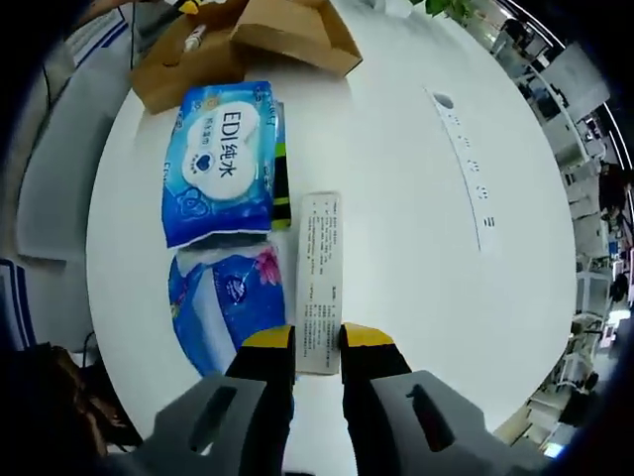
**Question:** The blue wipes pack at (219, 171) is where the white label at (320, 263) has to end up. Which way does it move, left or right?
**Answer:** left

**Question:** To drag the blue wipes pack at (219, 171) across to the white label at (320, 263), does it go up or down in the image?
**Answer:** down

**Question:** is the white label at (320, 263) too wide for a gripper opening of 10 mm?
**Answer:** yes

